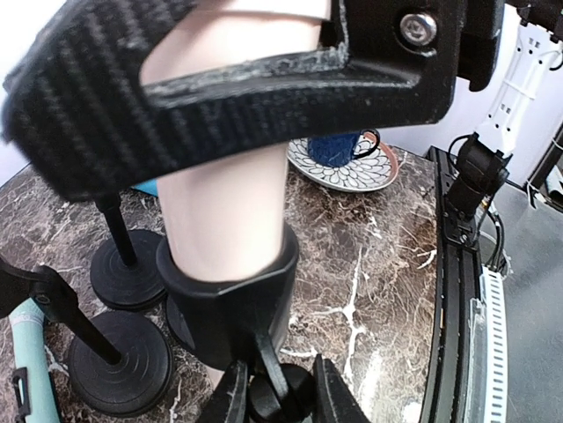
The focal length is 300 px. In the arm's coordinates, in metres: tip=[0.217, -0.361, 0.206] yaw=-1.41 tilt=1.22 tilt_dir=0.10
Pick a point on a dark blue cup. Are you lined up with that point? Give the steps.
Dark blue cup: pixel (335, 150)
Where the gripper would land if lowered straight down: below the image
Error right in the image ≈ 0.117 m
Error up in the image ≈ 0.379 m
Image right, in the arm's axes = (cos(yaw), sin(yaw)) = (cos(-1.41), sin(-1.41)) = (0.160, -0.987)
Image up, in the arm's axes = (-sin(yaw), cos(yaw)) = (0.987, 0.160)
Move = error right × image right + error up × image up = 0.117 × (0.160, -0.987) + 0.379 × (0.987, 0.160) = (0.393, -0.055) m
Target = tip + move = (0.217, -0.361) + (0.393, -0.055) = (0.610, -0.416) m
Distance to move = √(0.393² + (-0.055)²) = 0.397 m
Lined up (within 0.02 m)? 0.397 ≥ 0.02, so no
